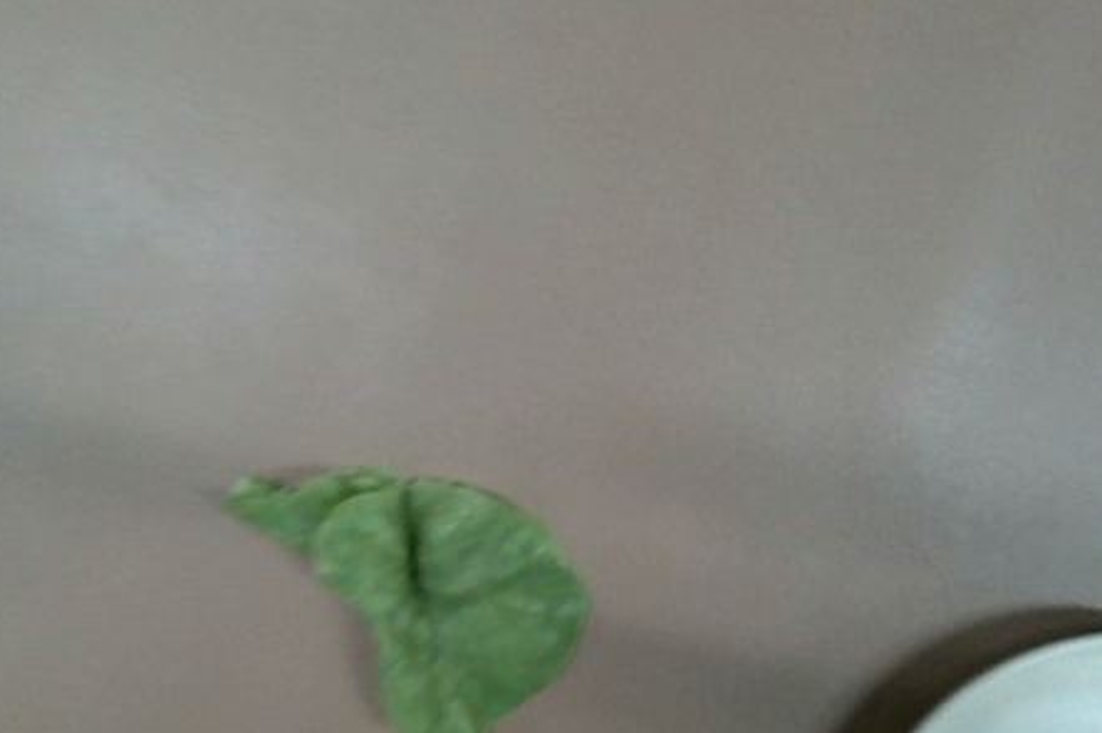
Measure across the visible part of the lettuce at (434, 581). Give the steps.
Real span ≈ 11.5 cm
Edges: (352, 470), (525, 702)
Span in the image = √((525 - 352)² + (702 - 470)²) = 289 px
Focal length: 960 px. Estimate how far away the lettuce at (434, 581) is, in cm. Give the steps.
Distance = focal length × real span / span in the image = 960 × 11.5 / 289 = 38.2 cm
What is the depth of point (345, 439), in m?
0.377
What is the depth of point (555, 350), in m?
0.370
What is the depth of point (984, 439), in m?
0.367
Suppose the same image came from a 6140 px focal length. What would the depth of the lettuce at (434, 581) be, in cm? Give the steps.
Distance = focal length × real span / span in the image = 6140 × 11.5 / 289 = 244.3 cm
